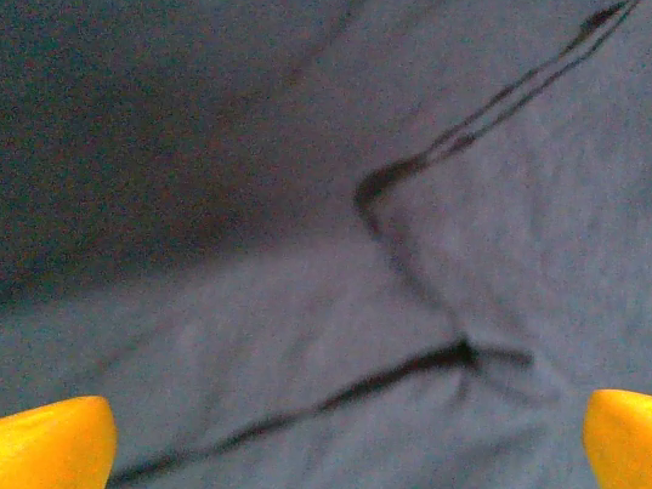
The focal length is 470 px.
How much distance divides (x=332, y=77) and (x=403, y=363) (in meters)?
0.110

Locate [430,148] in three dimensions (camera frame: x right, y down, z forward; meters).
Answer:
(0.041, -0.037, 0.183)

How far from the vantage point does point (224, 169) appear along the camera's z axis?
162mm

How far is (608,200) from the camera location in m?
0.207

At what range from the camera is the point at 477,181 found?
0.188 metres

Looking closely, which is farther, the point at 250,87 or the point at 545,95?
the point at 545,95

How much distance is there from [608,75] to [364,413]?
7.20 inches

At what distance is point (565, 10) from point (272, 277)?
172mm

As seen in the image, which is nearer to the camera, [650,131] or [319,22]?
[319,22]

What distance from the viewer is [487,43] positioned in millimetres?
191

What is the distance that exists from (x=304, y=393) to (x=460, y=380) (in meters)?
0.063

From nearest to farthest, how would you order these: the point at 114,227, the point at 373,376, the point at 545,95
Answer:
the point at 114,227 → the point at 373,376 → the point at 545,95

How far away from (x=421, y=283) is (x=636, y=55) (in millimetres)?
152

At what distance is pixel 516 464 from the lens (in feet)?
0.622

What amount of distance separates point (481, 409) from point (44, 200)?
0.173 metres

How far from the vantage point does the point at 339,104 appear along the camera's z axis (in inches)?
6.83

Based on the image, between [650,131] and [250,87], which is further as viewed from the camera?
[650,131]

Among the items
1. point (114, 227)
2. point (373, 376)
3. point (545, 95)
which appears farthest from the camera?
point (545, 95)

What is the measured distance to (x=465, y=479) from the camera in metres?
0.183

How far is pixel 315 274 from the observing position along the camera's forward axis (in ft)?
0.557

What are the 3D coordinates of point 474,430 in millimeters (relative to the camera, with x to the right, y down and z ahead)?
(58, 73, 184)

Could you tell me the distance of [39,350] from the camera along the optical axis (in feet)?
0.479

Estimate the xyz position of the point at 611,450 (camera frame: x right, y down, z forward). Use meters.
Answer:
(0.052, 0.037, 0.084)
